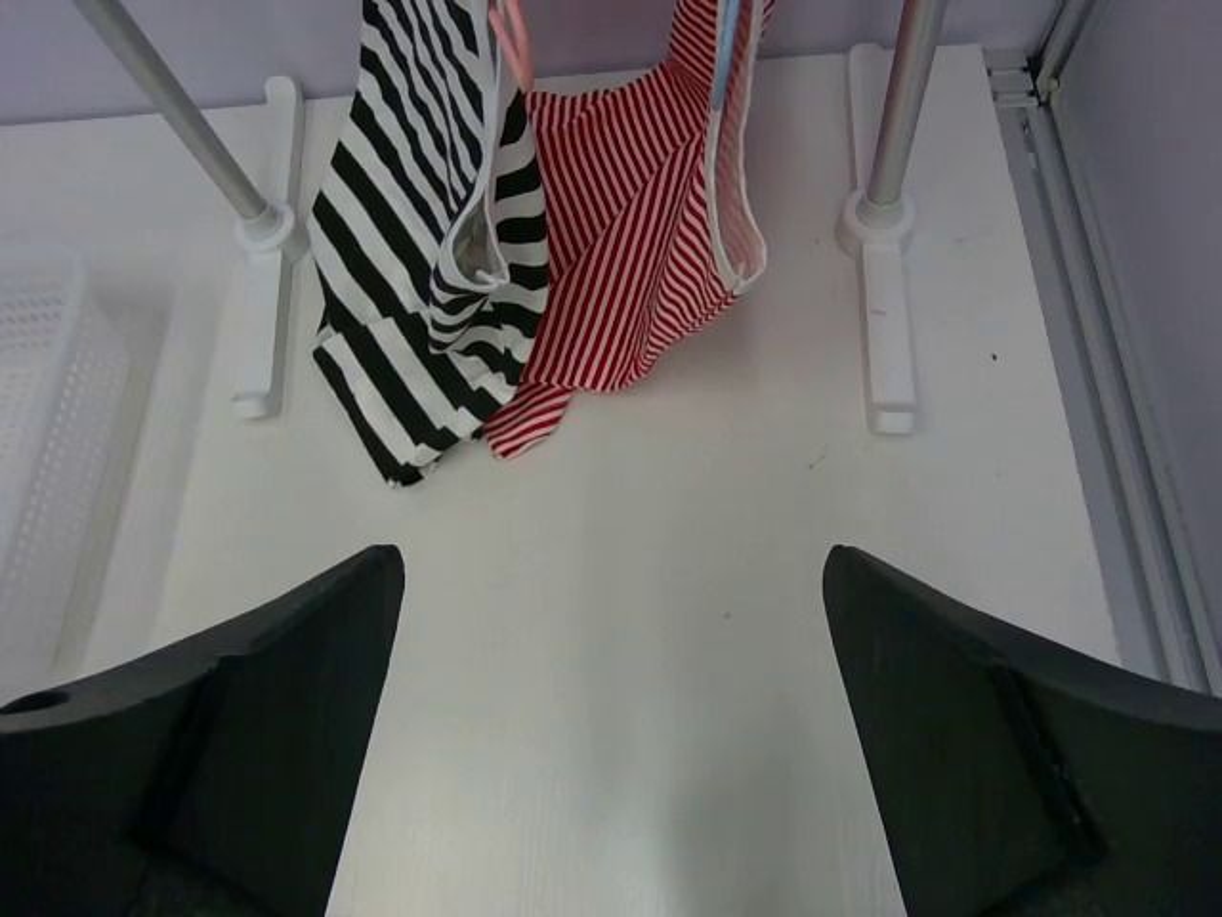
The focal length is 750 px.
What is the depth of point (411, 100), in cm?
53.5
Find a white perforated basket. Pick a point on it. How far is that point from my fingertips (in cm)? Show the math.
Where the fingertips would meet: at (609, 564), depth ≈ 14.9 cm
White perforated basket: at (62, 352), depth ≈ 51.7 cm
Ahead = object depth - fingertip depth = 51.7 - 14.9 = 36.8 cm
Right of the fingertips ≈ -38.8 cm
Down from the fingertips ≈ -9.9 cm
Total distance = √(ahead² + right² + down²) = √(36.8² + (-38.8)² + (-9.9)²) = 54.4 cm
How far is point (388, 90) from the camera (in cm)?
56.9
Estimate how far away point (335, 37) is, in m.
0.681
